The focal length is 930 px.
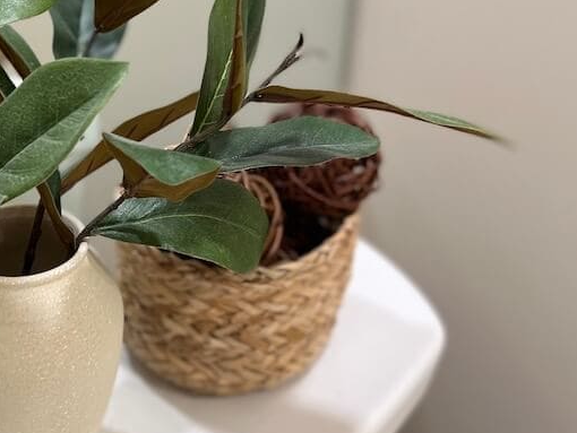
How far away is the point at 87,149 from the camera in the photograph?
2.33 feet

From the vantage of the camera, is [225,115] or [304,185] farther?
[304,185]

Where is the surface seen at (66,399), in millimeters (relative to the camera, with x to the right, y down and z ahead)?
(-119, 98, 496)

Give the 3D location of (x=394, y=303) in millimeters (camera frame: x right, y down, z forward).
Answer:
(82, 68, 747)

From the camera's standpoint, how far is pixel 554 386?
97cm

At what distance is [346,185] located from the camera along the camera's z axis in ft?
2.09

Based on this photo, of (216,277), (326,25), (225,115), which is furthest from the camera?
(326,25)

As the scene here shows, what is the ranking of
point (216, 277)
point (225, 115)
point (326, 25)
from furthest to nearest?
1. point (326, 25)
2. point (216, 277)
3. point (225, 115)

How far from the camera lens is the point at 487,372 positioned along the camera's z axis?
40.1 inches

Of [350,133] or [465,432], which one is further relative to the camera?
[465,432]

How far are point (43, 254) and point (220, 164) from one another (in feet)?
0.55

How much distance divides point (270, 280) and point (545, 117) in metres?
0.39

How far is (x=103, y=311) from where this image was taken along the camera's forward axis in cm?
49

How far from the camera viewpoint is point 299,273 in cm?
59

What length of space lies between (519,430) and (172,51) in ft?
1.77

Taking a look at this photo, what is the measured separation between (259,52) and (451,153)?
22 centimetres

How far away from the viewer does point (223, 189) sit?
1.58ft

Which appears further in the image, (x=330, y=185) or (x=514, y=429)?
(x=514, y=429)

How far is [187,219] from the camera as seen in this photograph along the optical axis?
1.56 ft

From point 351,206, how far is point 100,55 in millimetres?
199

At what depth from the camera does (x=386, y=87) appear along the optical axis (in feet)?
3.19

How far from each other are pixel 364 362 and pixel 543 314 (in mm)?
313

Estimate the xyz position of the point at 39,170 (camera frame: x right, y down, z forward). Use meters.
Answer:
(-0.10, -0.02, 0.38)
